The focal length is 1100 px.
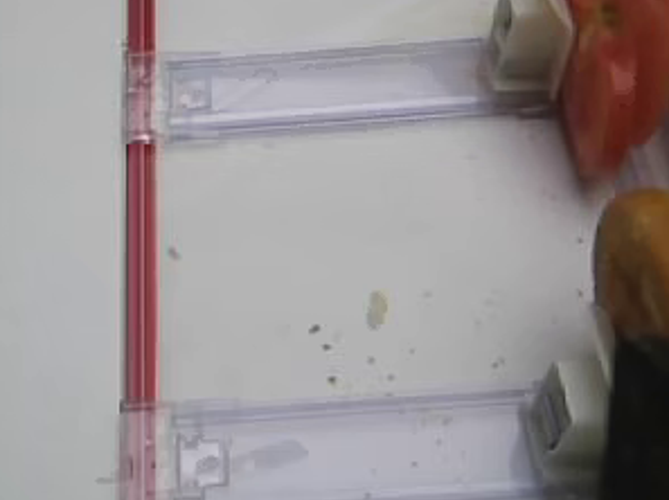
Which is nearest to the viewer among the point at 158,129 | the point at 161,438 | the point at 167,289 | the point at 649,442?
the point at 649,442

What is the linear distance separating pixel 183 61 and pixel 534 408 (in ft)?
0.584

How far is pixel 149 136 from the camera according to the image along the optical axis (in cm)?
39.2

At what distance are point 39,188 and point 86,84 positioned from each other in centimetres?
4.7

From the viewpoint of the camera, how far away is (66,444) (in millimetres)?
338

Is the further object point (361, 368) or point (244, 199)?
point (244, 199)

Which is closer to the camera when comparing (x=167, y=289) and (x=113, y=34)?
(x=167, y=289)

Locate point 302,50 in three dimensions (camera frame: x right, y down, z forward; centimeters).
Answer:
(-1.2, -7.5, 41.2)

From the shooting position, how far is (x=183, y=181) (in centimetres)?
38.3

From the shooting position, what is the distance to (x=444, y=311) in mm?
362

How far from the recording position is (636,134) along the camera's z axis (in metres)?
0.350

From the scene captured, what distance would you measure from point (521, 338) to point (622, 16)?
105 mm

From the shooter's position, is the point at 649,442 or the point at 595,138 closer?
the point at 649,442

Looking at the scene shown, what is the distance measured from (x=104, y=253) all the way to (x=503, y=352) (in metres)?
0.134

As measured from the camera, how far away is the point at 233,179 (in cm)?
38.4

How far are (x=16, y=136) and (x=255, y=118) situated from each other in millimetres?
88

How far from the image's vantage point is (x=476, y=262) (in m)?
0.371

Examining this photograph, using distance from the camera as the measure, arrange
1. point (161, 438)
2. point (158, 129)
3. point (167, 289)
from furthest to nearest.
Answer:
point (158, 129) > point (167, 289) > point (161, 438)

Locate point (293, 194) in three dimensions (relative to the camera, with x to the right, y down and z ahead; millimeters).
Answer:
(-14, -19, 382)

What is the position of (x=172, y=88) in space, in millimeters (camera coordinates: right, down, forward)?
(-60, -60, 402)

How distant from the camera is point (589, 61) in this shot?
357mm

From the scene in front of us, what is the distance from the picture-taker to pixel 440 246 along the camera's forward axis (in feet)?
1.226

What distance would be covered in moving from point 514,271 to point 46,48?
19.3 cm
